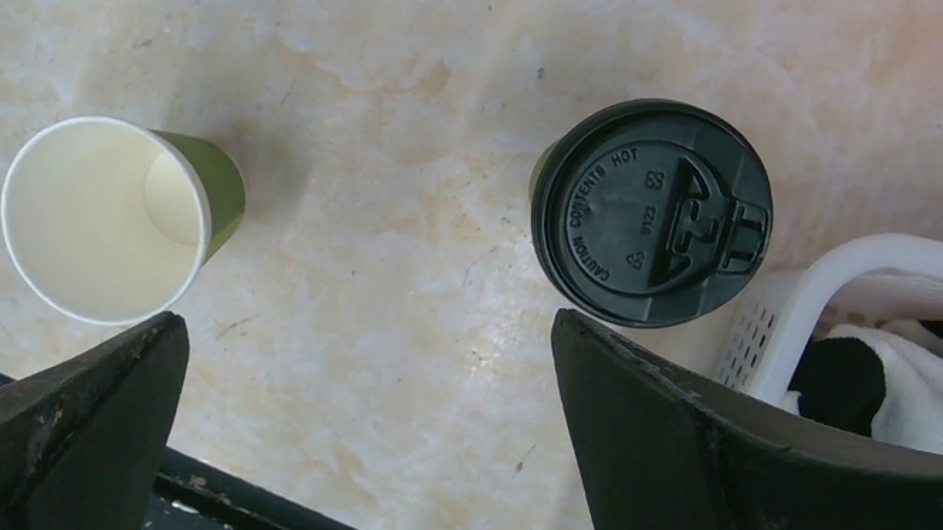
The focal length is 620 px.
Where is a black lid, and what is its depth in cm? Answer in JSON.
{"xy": [649, 193], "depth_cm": 23.0}
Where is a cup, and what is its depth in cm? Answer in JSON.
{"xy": [122, 196], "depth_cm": 35.1}
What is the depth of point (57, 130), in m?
0.248
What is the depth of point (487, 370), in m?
0.371
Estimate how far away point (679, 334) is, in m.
0.358
